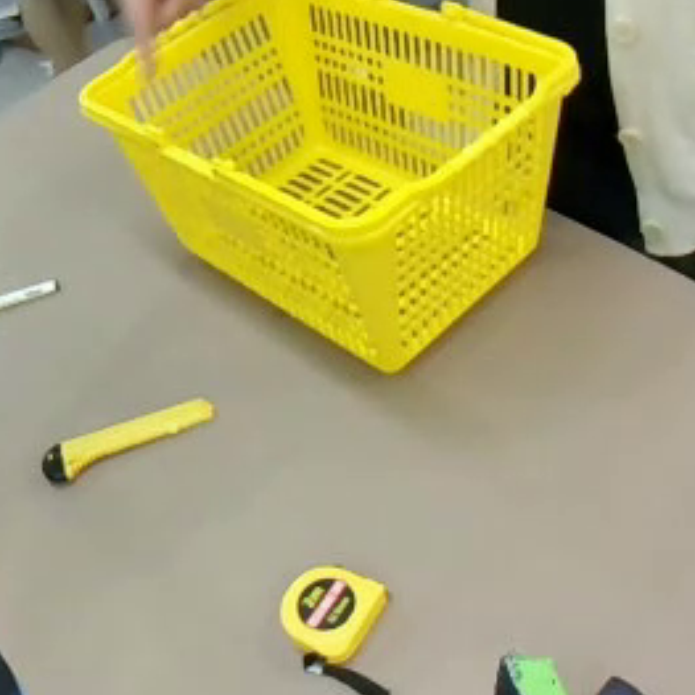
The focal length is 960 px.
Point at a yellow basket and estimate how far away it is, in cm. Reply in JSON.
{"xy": [339, 141], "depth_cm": 93.1}
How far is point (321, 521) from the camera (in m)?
0.674
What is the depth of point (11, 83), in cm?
327.2
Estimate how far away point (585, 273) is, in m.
0.751
